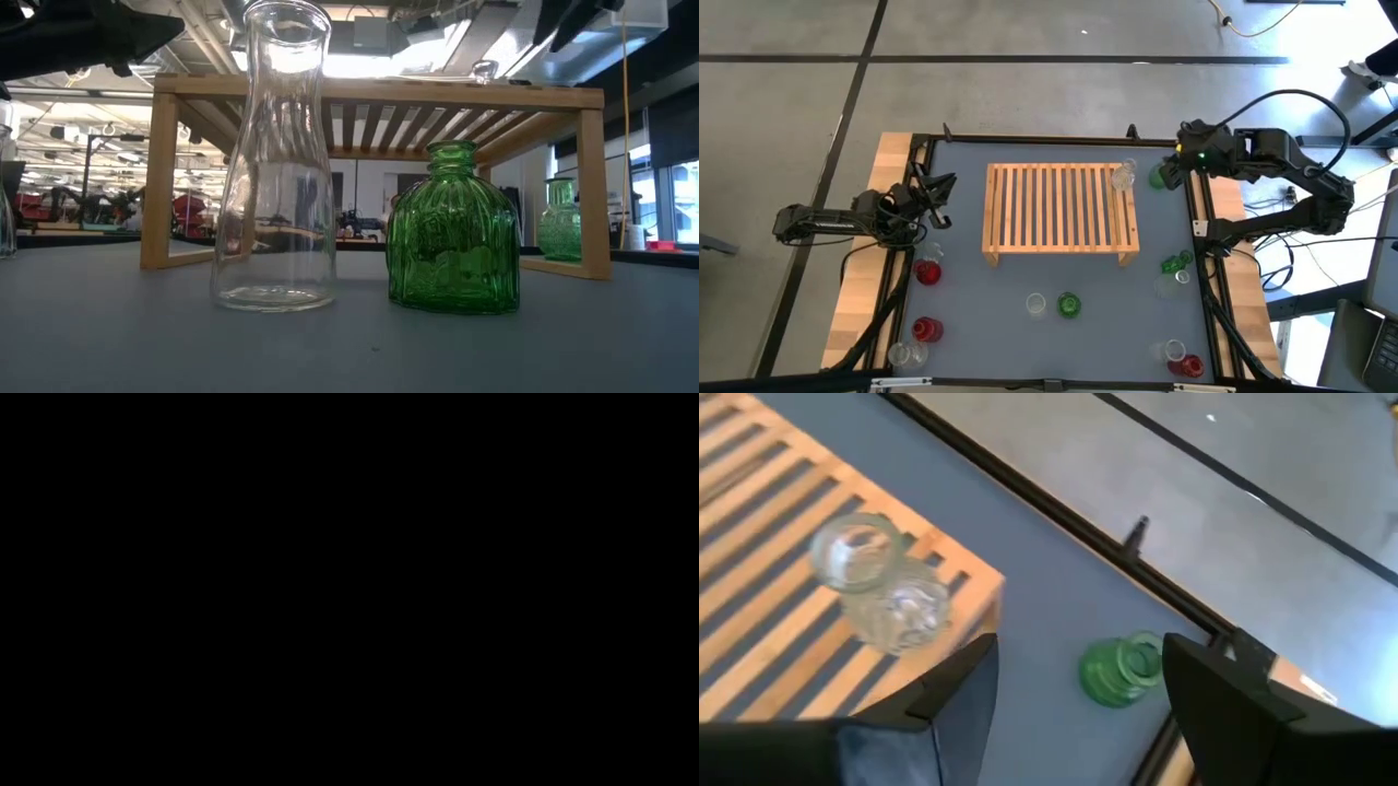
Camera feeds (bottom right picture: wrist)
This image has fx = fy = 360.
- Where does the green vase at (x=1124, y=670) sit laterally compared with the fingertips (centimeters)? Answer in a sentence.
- The off-center distance of the green vase at (x=1124, y=670) from the gripper centerline is 5.5cm to the right.
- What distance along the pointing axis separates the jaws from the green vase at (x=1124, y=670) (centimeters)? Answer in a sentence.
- The fingertips would draw even with the green vase at (x=1124, y=670) after a forward move of 16.1cm.
